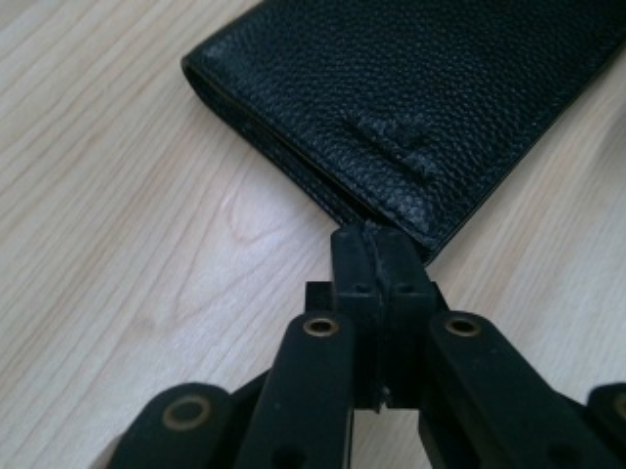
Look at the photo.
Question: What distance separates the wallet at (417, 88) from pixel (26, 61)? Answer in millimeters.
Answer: 128 mm

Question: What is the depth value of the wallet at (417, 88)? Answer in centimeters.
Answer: 12.5 cm

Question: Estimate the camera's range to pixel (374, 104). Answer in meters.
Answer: 0.122 m

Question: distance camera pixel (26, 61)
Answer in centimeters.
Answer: 14.1 cm

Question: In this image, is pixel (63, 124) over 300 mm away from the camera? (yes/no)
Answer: No

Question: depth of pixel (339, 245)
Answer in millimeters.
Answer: 89 mm

